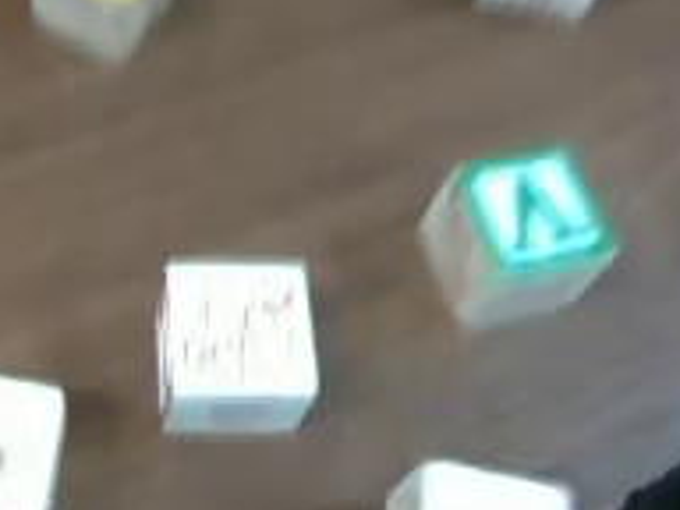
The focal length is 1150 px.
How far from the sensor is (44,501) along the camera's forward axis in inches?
8.79

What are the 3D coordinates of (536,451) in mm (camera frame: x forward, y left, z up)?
(283, -43, -44)

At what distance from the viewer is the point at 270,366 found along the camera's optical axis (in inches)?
9.67

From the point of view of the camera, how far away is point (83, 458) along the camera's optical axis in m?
0.258

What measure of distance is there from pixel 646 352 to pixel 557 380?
2.5cm

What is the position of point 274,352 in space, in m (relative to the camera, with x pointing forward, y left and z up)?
(0.247, 0.015, -0.020)

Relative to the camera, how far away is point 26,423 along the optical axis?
228 mm

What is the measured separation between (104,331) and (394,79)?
10.9 centimetres

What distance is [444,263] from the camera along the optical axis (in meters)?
0.292

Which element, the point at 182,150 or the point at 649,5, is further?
the point at 649,5

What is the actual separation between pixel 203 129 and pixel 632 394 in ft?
0.399

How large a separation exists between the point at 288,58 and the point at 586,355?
0.352 feet

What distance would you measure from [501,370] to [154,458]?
8.6 cm

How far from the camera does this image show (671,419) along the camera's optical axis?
294 mm

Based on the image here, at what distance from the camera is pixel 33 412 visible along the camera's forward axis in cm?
22.9

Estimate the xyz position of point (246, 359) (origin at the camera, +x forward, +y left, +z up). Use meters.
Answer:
(0.245, 0.020, -0.022)

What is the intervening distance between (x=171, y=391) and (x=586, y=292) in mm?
116

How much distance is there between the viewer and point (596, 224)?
27.8 cm

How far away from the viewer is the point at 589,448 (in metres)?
0.286
